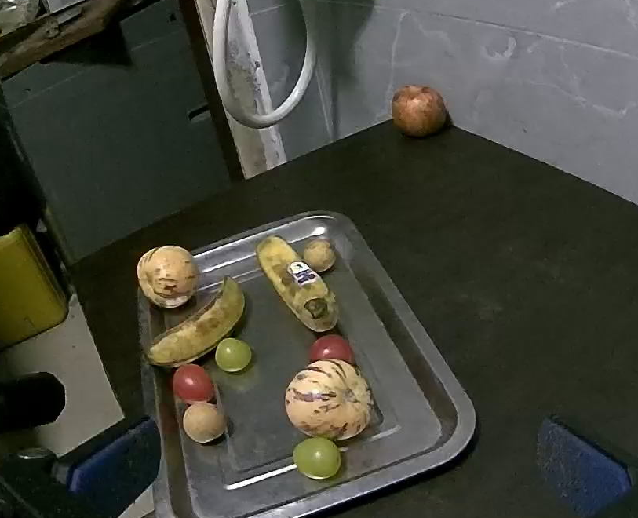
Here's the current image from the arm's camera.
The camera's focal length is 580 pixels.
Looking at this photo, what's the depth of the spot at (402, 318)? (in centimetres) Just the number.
42.4
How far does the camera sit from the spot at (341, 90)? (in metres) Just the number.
0.903
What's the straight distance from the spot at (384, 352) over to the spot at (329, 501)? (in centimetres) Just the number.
13.2
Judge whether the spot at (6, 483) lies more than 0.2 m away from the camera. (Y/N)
N
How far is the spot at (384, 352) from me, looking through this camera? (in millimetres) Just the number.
418
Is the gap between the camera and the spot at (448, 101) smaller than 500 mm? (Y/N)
N
